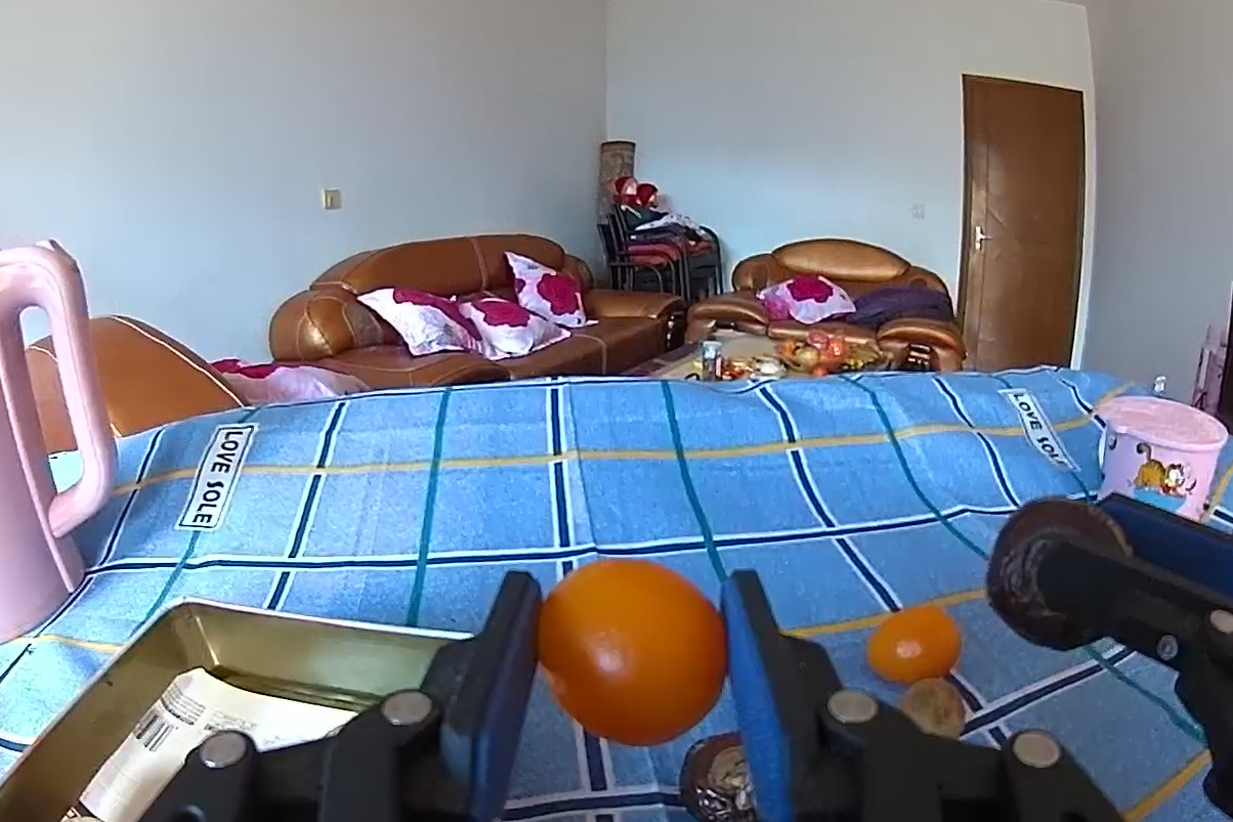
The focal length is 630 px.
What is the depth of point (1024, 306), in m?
3.585
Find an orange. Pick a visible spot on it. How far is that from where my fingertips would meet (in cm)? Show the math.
Where the fingertips would meet: pixel (628, 593), depth ≈ 13.1 cm
Orange: pixel (634, 650), depth ≈ 10.5 cm
Ahead = object depth - fingertip depth = 10.5 - 13.1 = -2.6 cm
Right of the fingertips ≈ 0.1 cm
Down from the fingertips ≈ 0.4 cm
Total distance = √(ahead² + right² + down²) = √((-2.6)² + 0.1² + 0.4²) = 2.6 cm
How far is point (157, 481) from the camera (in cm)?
34.6
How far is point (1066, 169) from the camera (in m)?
3.178
